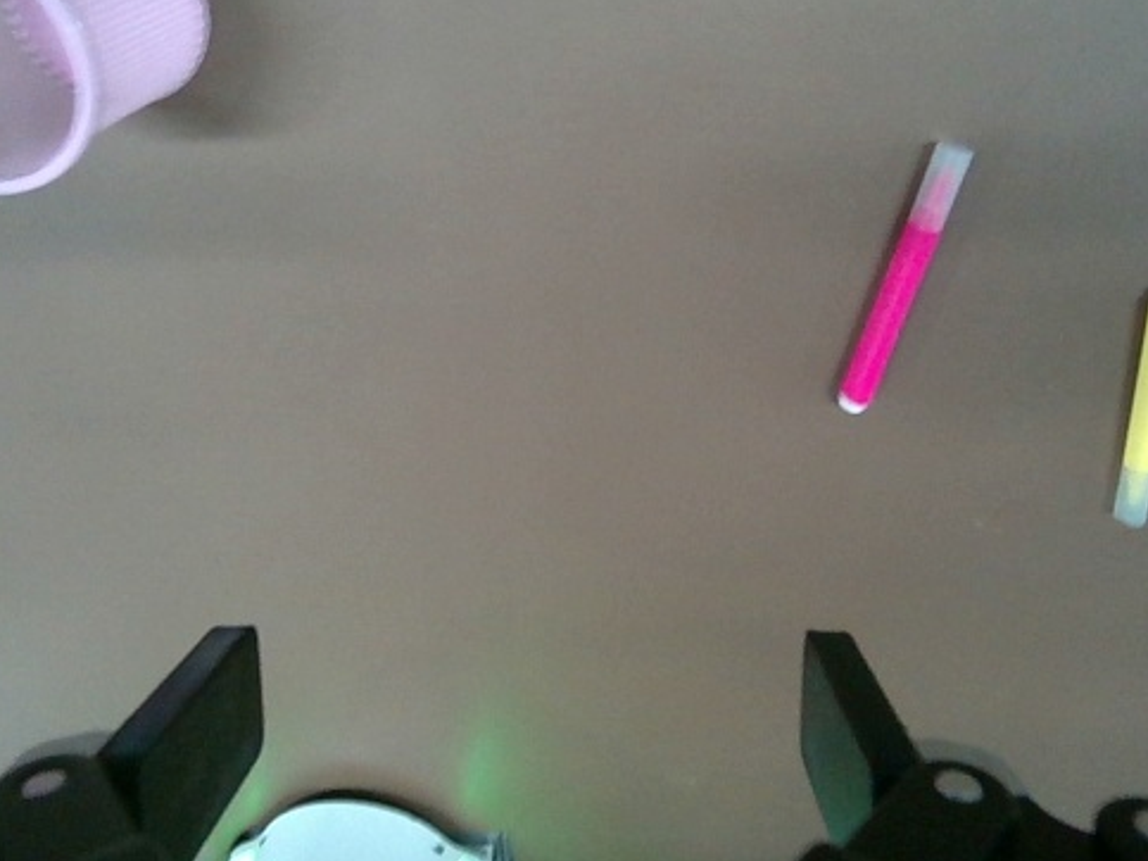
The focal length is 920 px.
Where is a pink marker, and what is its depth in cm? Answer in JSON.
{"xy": [949, 160], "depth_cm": 38.5}
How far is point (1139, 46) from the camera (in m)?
0.363
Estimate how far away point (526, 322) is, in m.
0.440
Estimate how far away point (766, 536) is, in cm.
49.7
